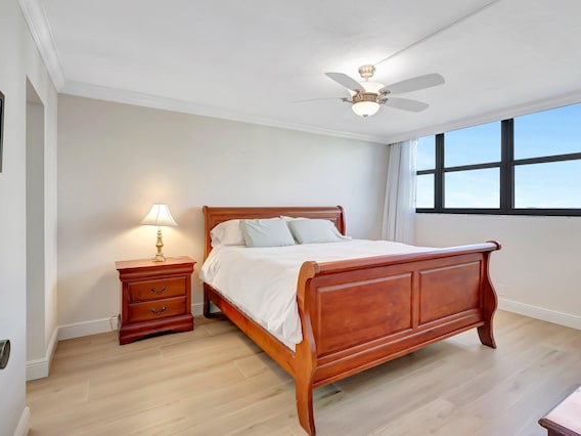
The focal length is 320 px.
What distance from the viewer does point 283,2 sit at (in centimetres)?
181

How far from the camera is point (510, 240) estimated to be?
3589 millimetres

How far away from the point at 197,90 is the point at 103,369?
2.53 meters

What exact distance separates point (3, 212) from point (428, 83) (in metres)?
2.49

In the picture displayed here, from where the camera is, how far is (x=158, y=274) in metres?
3.00

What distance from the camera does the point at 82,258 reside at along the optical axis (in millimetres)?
3080

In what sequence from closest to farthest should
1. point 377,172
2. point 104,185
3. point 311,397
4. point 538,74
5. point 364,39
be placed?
point 311,397 < point 364,39 < point 538,74 < point 104,185 < point 377,172

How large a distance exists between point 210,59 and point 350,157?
2.79m

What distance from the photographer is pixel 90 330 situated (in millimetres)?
3095

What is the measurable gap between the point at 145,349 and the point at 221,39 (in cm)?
254

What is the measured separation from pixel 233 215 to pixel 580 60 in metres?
3.43

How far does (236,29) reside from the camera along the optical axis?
81.7 inches

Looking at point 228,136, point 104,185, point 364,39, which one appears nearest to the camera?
point 364,39

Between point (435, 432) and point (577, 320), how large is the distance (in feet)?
8.10

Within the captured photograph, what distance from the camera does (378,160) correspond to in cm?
510

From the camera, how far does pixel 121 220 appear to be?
3.24 m

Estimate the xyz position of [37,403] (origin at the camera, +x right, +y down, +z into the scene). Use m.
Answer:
(-1.55, 1.14, 2.01)

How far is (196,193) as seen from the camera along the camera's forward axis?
142 inches

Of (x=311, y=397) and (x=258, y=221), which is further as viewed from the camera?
(x=258, y=221)

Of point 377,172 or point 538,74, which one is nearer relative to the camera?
point 538,74

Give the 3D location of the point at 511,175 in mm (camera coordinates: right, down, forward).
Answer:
(2638, -506, 3659)

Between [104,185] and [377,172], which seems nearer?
[104,185]

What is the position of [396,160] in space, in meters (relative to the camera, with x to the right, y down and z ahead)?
(1.68, -0.92, 4.95)
